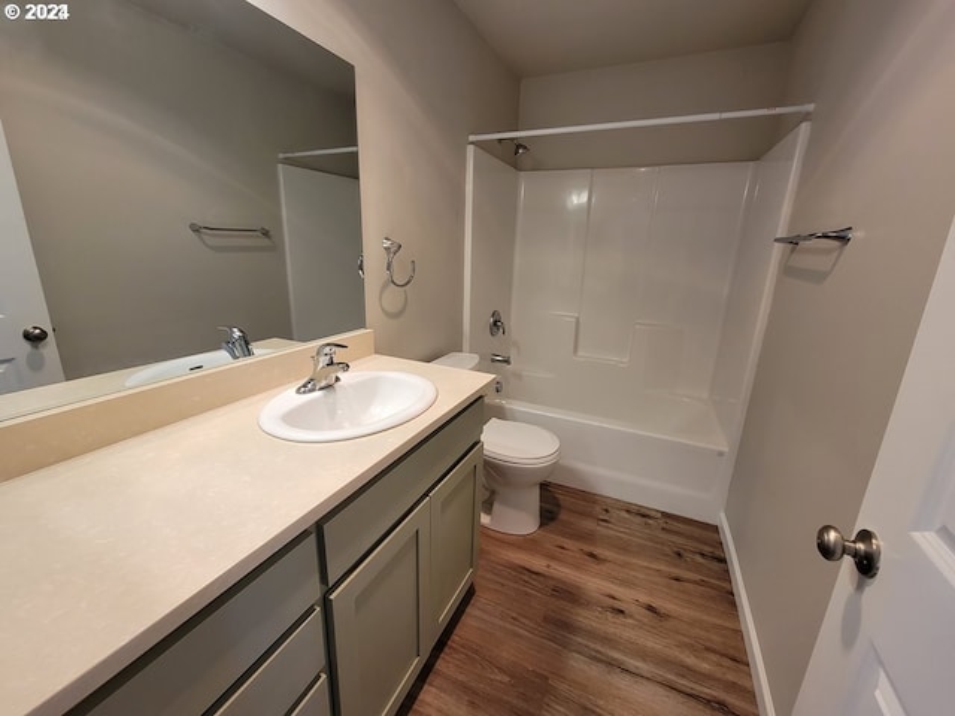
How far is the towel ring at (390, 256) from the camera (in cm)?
163.4
